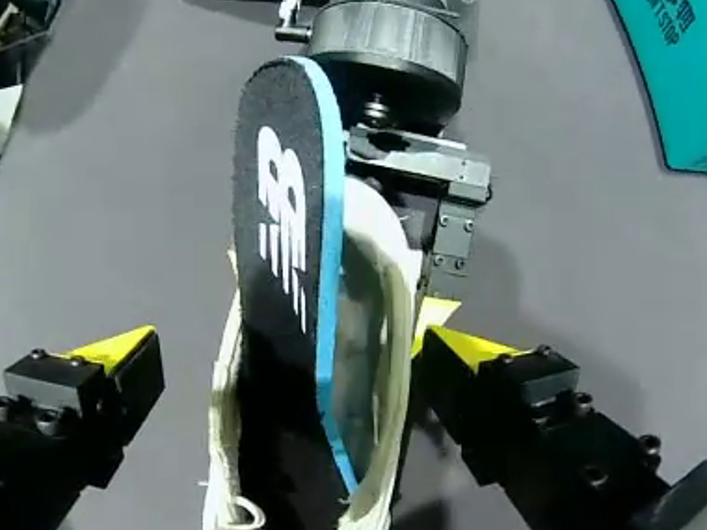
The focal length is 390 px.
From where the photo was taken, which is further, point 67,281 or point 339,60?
point 67,281

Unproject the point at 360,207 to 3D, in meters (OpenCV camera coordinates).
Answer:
(0.002, -0.021, 0.142)

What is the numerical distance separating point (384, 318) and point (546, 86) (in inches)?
8.93

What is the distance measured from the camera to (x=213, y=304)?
24.6cm

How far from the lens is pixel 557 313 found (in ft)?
0.762

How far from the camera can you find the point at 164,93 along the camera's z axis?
0.885 ft

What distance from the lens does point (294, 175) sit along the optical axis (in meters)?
0.103

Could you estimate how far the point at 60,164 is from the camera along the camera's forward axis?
0.268 m

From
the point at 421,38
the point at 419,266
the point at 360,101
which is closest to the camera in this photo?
the point at 421,38

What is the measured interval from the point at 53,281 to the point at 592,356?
406 mm

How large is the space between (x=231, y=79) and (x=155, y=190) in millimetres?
105

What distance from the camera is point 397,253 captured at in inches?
5.82

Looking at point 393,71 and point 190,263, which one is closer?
point 393,71

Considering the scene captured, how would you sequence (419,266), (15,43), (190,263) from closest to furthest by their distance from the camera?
(419,266) < (190,263) < (15,43)

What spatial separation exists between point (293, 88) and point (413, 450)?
8.59 inches

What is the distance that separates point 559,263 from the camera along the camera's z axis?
0.776 ft

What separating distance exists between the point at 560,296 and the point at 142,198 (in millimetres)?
302

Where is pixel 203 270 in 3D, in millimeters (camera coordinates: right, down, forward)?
(-99, 6, 250)

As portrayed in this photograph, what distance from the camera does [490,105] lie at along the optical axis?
25.3cm

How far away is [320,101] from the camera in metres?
0.086

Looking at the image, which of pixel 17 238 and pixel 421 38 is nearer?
pixel 421 38

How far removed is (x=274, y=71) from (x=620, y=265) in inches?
10.14

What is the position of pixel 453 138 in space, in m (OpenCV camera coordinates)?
(0.069, -0.083, 0.252)
